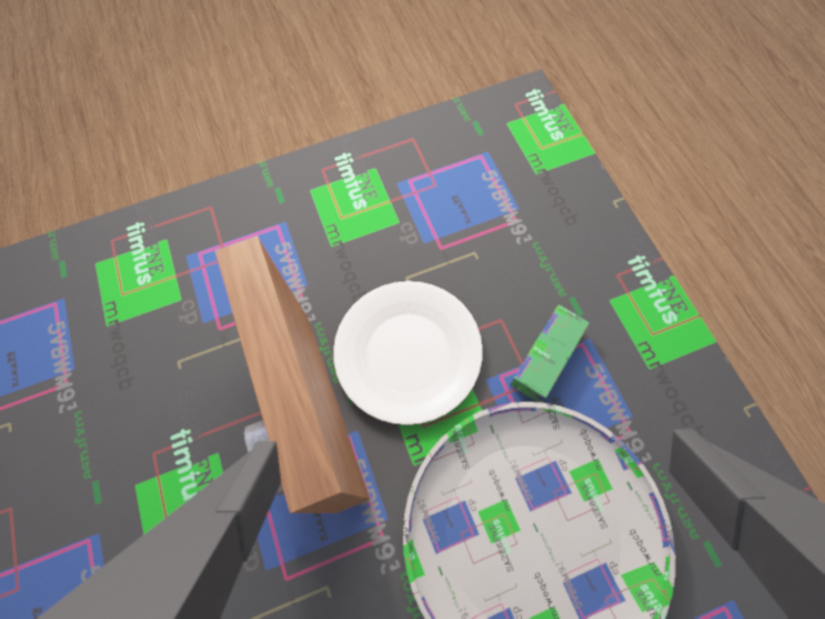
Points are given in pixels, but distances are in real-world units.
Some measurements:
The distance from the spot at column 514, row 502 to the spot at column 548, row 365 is 13.5 cm.
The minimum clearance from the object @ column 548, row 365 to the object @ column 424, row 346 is 3.4 cm.
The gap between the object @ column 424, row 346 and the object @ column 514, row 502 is 1.8 cm.
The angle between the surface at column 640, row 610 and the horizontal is 30°.
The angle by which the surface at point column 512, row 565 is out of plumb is 90°.
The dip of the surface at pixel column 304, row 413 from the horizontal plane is 0°.
